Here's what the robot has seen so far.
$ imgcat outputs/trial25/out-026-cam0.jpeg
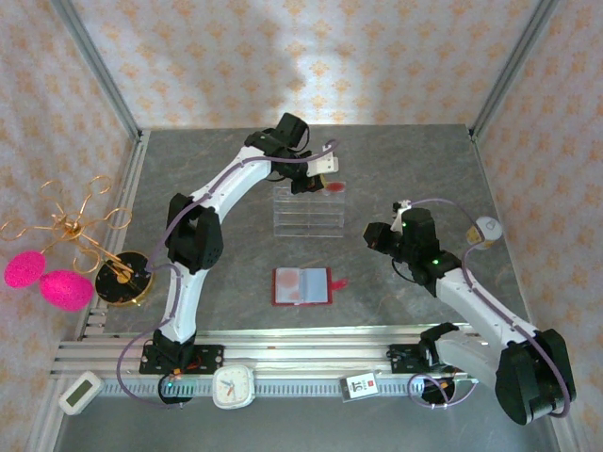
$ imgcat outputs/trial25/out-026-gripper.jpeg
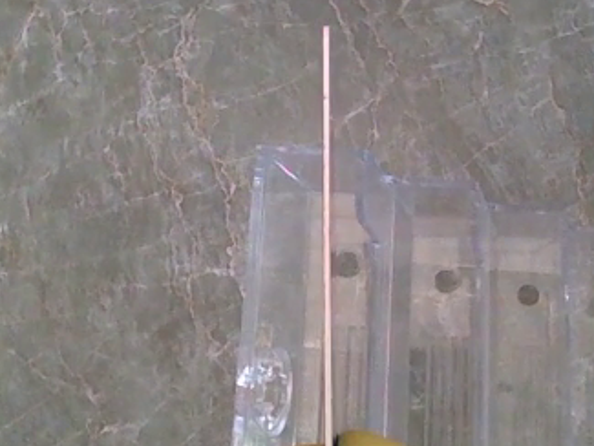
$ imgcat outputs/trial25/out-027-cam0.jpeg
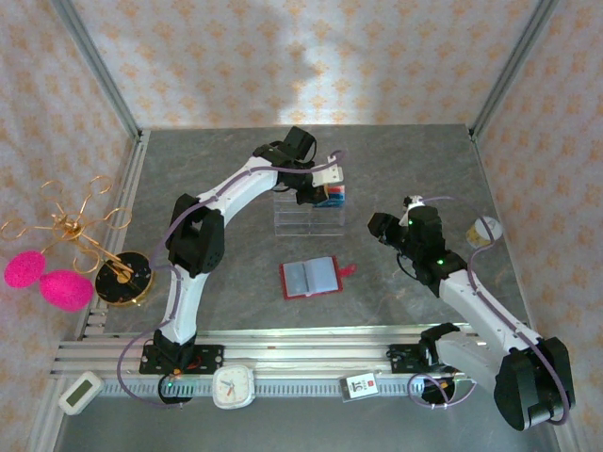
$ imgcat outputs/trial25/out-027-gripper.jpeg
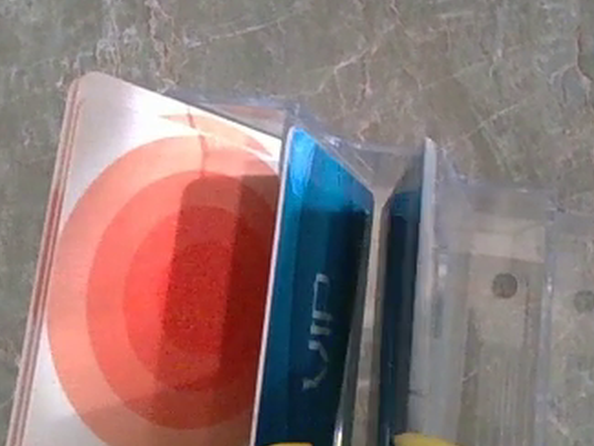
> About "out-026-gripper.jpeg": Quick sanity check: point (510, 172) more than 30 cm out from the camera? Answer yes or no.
no
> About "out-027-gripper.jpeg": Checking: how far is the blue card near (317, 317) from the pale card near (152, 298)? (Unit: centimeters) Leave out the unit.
3.1
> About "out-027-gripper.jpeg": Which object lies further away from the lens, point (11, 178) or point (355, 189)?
point (11, 178)
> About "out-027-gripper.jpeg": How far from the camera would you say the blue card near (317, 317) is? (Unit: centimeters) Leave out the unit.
12.7
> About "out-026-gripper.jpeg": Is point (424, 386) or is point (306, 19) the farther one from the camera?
point (306, 19)
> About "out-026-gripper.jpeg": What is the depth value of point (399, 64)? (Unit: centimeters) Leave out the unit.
25.6
